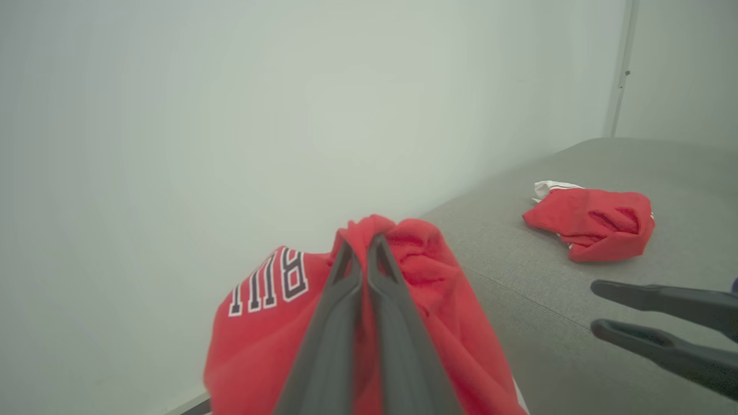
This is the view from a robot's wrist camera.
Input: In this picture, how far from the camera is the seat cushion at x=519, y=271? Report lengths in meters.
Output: Approx. 0.435 meters.
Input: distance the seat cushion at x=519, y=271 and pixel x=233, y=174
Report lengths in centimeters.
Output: Approx. 52.4 centimeters.
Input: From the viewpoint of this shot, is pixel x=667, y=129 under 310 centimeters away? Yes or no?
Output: Yes.
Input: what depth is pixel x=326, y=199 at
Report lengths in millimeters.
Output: Approx. 661 millimeters.
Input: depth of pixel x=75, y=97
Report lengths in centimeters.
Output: Approx. 36.3 centimeters.
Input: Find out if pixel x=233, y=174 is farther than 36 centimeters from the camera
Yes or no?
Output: Yes.
